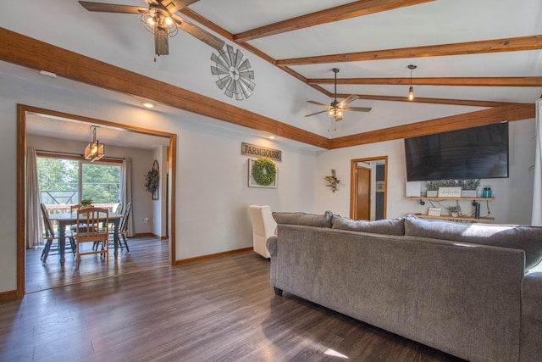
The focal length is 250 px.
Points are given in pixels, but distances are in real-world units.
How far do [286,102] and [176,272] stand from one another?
12.8ft

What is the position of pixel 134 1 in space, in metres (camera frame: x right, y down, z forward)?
(-1.72, -2.26, 3.11)

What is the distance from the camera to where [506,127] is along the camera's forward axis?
3932mm

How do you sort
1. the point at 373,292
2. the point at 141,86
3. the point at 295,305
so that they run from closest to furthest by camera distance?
the point at 373,292
the point at 295,305
the point at 141,86

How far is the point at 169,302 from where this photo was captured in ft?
8.75

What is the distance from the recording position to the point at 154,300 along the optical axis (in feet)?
8.87

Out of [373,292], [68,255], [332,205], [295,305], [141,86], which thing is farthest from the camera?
[332,205]

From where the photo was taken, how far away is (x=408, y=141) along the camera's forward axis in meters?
5.11

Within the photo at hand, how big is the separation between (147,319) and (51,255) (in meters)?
3.48

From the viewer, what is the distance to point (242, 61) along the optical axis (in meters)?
4.46

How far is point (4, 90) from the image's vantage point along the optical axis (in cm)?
269

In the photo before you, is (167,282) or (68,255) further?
(68,255)

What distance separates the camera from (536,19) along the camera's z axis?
2379 millimetres

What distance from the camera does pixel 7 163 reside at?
2678mm

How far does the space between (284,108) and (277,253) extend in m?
3.44

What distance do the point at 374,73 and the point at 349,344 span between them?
4274 millimetres

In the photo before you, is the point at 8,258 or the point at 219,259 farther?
the point at 219,259

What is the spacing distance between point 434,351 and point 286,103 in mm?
4678

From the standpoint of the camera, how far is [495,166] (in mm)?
4059

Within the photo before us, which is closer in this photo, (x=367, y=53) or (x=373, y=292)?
(x=373, y=292)

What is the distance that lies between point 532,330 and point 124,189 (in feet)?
24.5

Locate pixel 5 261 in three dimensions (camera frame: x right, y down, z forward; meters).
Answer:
(-2.85, 0.86, 2.66)

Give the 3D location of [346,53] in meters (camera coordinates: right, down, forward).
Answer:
(1.23, -2.05, 4.00)
